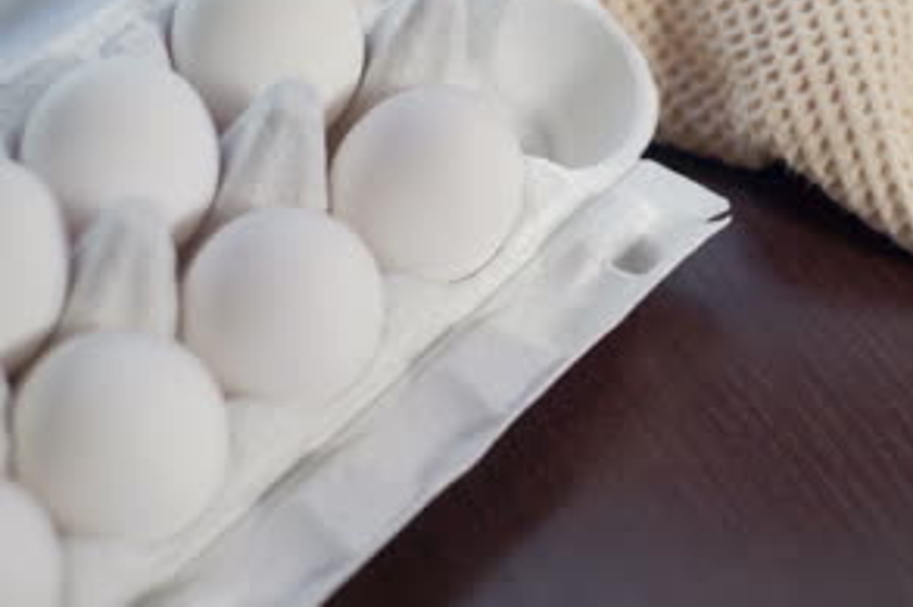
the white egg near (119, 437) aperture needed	4.3 centimetres
